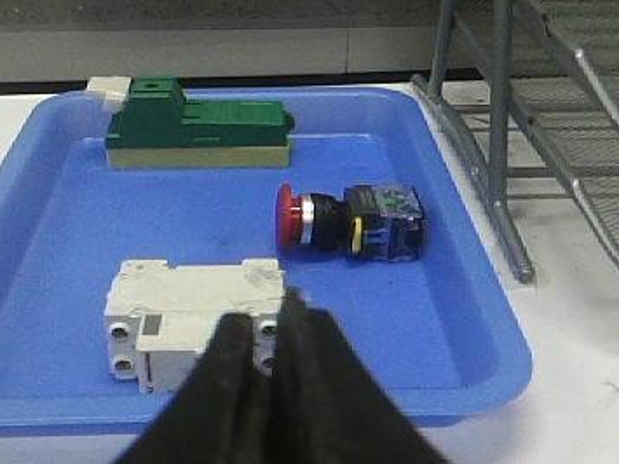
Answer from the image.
(1) How far is the spot at pixel (316, 459) from where the picture was taken?
Solution: 0.082 meters
(2) Guess how far the spot at pixel (292, 253) is from the lens.
Solution: 0.466 meters
(3) Is the gap between the camera and the spot at pixel (503, 11) smaller than 1 meter? Reply YES or NO.
Solution: YES
(4) For this photo, is the spot at pixel (157, 313) or the spot at pixel (243, 65) closer to the camera?
Solution: The spot at pixel (157, 313)
(5) Compute the depth of the spot at pixel (224, 166) in camera coordinates.
Solution: 0.552 meters
(6) Estimate depth: the spot at pixel (81, 210).
Solution: 0.505 meters
(7) Determine the distance from the spot at pixel (81, 210) to the spot at pixel (292, 253).
Solution: 0.135 meters
